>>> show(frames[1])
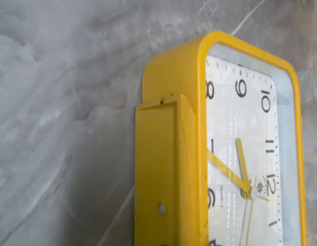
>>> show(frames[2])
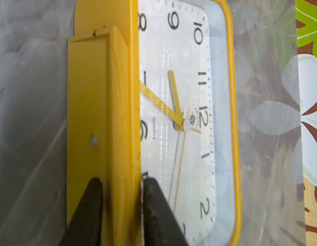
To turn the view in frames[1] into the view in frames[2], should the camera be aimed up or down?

down

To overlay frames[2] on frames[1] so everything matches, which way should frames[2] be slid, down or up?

down

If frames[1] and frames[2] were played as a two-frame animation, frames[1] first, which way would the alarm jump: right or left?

left

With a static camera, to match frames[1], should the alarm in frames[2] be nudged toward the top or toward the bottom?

toward the bottom

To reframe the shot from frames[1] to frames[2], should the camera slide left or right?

right

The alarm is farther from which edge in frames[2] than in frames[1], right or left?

right

